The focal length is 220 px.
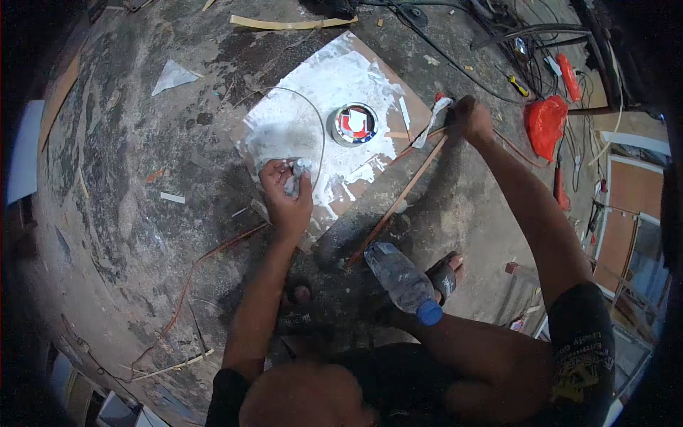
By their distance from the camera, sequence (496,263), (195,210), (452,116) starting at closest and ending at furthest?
(195,210) < (452,116) < (496,263)

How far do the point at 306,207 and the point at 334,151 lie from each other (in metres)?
0.128

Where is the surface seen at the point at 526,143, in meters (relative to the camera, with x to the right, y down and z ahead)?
(0.629, -0.258, 0.523)

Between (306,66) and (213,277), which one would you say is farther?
(213,277)

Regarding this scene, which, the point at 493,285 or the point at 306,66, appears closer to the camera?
the point at 306,66

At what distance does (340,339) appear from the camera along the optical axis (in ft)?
1.705

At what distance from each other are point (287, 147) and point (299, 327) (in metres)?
0.413

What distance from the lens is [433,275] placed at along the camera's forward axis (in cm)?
50.7

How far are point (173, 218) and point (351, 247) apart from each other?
0.405m

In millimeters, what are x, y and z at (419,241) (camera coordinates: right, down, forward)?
(180, 55, 502)

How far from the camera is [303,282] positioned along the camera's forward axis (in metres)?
0.461

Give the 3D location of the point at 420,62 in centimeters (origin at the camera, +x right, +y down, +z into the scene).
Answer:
(18.0, -37.0, 40.0)

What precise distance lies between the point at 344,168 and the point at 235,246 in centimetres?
27.9

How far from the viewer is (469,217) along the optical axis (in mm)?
528

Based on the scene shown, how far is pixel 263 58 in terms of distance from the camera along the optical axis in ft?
1.107

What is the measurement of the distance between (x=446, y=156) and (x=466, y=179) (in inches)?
3.58

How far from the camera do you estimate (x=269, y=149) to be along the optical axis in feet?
1.258

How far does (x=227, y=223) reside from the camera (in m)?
0.402

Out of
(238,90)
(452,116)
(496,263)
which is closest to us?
(238,90)

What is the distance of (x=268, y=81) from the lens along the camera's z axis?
0.354 m

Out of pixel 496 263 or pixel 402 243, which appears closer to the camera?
pixel 402 243

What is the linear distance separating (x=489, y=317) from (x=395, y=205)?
684mm

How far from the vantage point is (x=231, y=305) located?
1.447 feet
